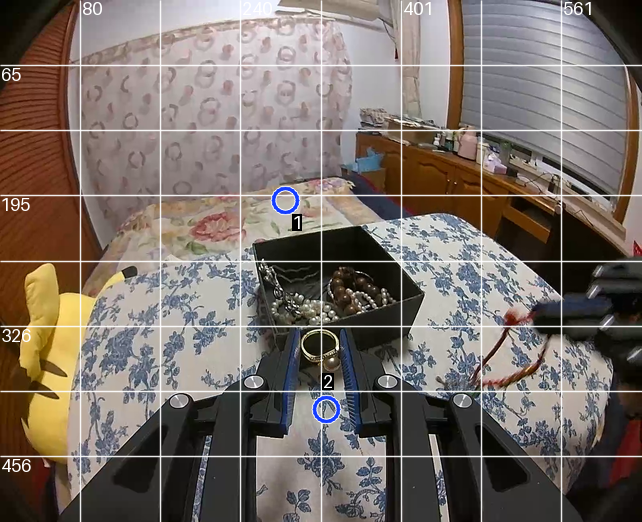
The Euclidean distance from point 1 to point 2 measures 1.161 m.
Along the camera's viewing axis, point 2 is 0.174 m out.
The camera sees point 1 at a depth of 1.218 m.
